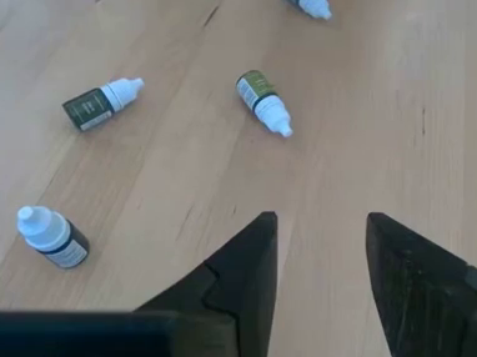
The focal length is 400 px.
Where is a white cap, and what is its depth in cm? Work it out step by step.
Pixel: (122, 89)
Edges: (109, 99), (141, 79)
Apparent span = sqrt((141 - 109)^2 + (99 - 79)^2) = 38 px
True span: about 2.4 cm
Depth = focal length * true span / apparent span = 400 * 2.4 / 38 = 25.3 cm
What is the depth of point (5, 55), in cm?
27.0
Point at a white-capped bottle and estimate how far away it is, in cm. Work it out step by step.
Pixel: (255, 89)
Edges: (242, 75), (291, 133)
Apparent span = sqrt((291 - 242)^2 + (133 - 75)^2) = 76 px
True span: about 4.9 cm
Depth = focal length * true span / apparent span = 400 * 4.9 / 76 = 25.8 cm
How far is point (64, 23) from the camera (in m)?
0.289
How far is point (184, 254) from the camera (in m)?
0.210
